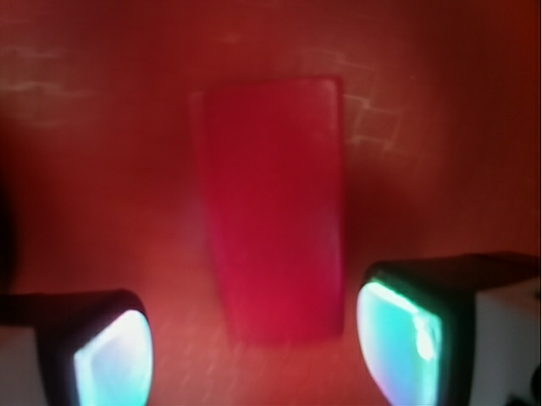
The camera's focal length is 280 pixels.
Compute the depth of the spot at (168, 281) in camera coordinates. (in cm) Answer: 9 centimetres
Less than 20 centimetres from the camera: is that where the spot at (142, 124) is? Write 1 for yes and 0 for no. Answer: 1
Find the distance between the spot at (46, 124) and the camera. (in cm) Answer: 8 centimetres
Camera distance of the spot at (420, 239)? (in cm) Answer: 9 centimetres
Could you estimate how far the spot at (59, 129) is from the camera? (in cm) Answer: 8 centimetres
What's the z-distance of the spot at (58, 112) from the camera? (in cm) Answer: 8 centimetres
